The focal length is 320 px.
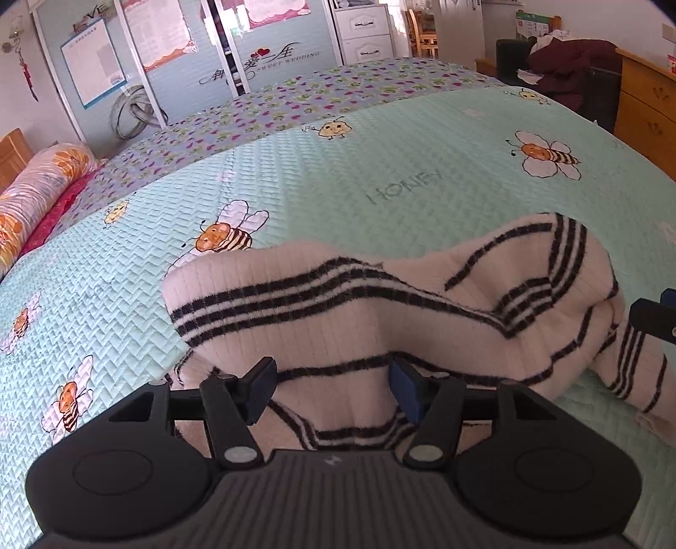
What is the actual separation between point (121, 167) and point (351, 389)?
4.209ft

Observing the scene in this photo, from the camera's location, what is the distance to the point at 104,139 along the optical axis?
174.0cm

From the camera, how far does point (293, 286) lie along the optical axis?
170 mm

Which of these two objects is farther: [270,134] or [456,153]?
[270,134]

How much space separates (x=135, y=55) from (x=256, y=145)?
1.877 meters

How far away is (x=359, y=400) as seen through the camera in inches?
6.07

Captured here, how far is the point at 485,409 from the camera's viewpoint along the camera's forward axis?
0.083m

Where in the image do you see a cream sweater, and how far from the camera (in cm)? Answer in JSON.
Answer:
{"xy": [380, 304], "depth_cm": 16.0}

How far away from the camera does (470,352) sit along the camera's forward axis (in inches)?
6.32

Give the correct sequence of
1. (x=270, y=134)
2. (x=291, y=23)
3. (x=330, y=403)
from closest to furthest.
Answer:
(x=330, y=403), (x=270, y=134), (x=291, y=23)

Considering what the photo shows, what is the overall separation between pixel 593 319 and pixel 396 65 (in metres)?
1.251

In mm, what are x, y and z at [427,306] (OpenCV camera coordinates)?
(51, 10, 164)

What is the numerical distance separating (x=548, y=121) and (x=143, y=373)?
87.4 cm

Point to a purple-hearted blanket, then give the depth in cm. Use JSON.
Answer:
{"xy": [320, 93], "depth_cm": 90.9}

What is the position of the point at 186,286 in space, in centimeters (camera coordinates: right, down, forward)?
(-8.9, 0.0, 17.9)

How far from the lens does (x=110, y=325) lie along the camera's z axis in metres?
0.377

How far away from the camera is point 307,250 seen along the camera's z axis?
177 mm

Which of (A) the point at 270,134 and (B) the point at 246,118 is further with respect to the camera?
(B) the point at 246,118

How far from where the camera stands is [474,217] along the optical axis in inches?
14.13
